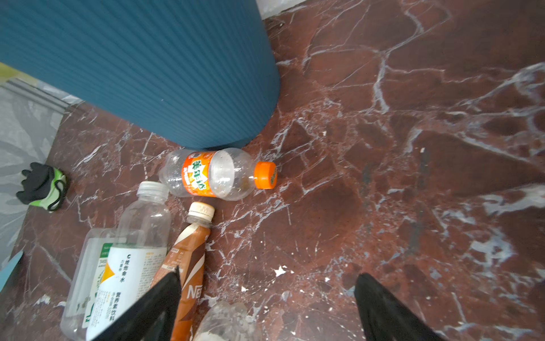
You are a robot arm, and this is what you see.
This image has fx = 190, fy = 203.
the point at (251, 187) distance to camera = 232 millimeters
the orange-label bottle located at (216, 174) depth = 222 millimeters
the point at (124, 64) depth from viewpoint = 137 millimeters
